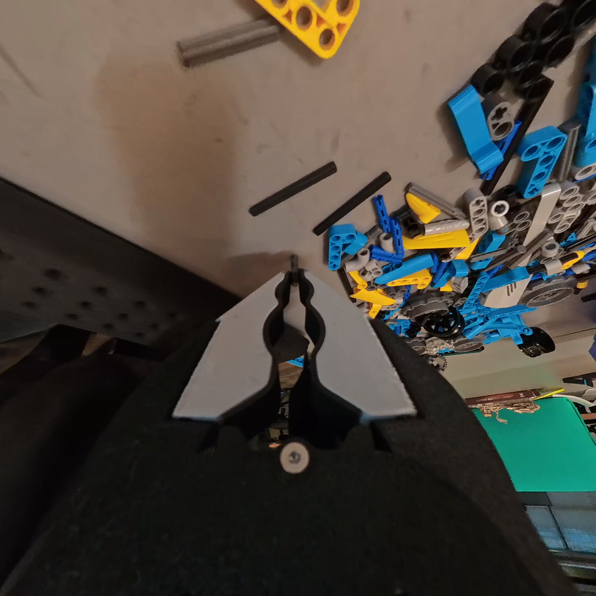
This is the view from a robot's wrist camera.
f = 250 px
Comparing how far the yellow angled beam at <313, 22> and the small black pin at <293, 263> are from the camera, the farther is the small black pin.
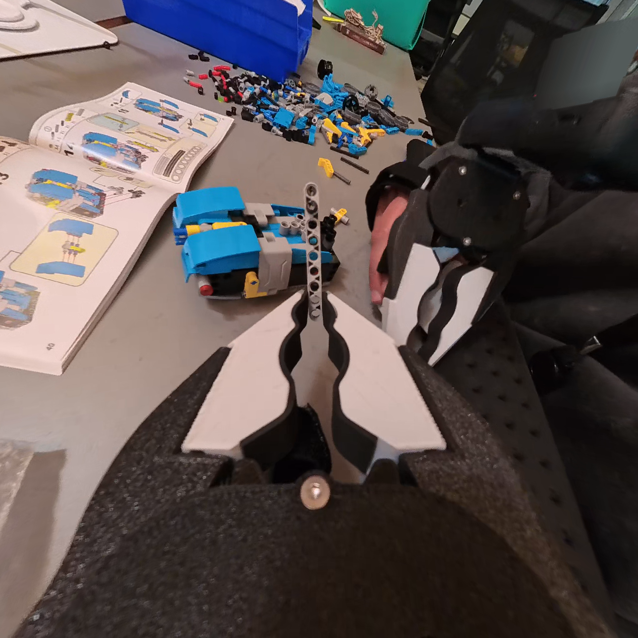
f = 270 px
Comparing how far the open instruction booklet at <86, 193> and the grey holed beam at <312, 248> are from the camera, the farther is the open instruction booklet.
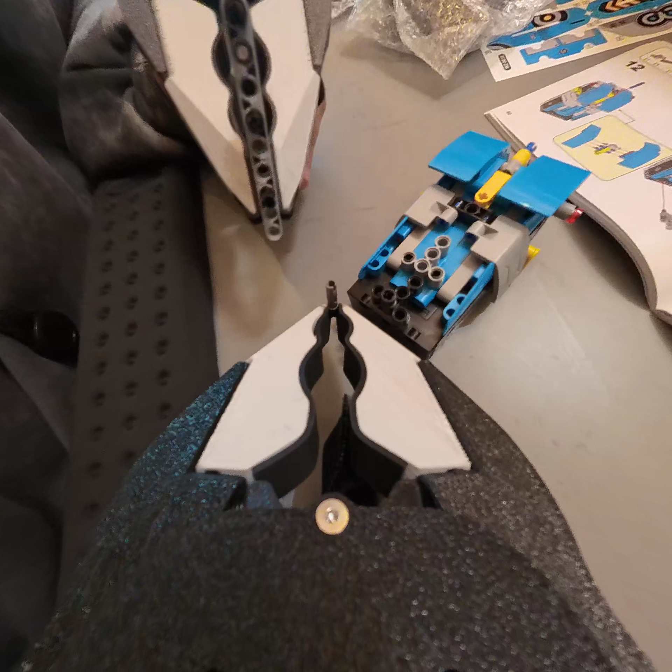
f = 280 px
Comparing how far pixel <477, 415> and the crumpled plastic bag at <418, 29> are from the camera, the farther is the crumpled plastic bag at <418, 29>.
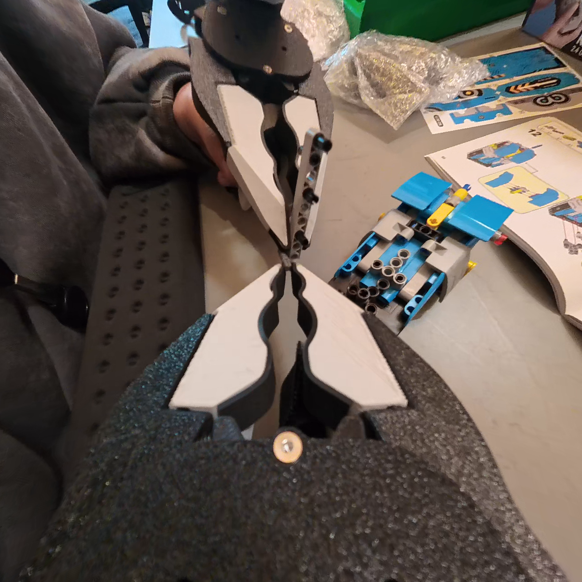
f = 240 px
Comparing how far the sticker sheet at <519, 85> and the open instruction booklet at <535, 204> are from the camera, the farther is the sticker sheet.
